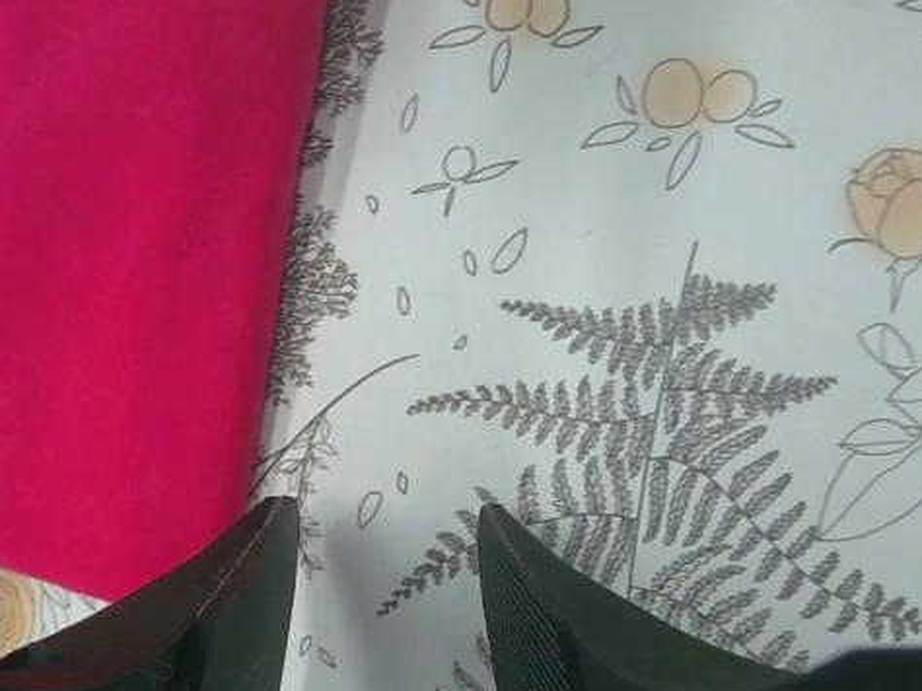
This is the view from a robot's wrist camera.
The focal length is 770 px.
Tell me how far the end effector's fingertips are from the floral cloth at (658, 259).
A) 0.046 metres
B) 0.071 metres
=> B)
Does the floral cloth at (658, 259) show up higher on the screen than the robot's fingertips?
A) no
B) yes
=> B)
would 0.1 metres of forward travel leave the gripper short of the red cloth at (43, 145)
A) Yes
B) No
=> B)
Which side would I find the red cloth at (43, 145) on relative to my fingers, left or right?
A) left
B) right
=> A)
